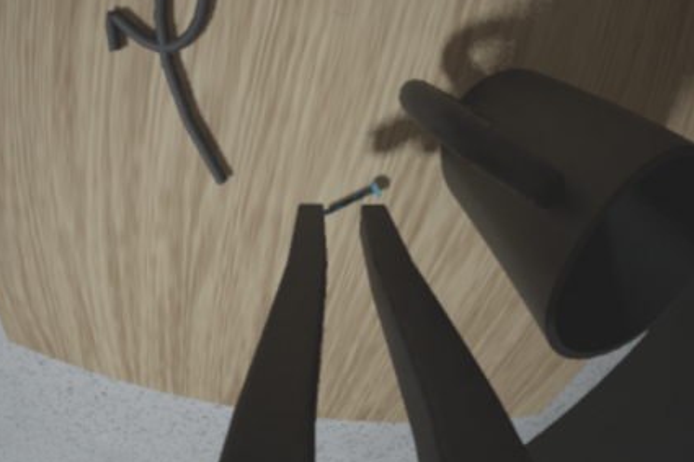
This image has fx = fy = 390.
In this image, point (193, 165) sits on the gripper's left.
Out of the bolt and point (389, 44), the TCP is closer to the bolt.
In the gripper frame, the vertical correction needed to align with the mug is 3.3 centimeters up.
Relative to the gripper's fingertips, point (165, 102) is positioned 6.6 centimeters to the left, 3.0 centimeters up and 3.7 centimeters forward.
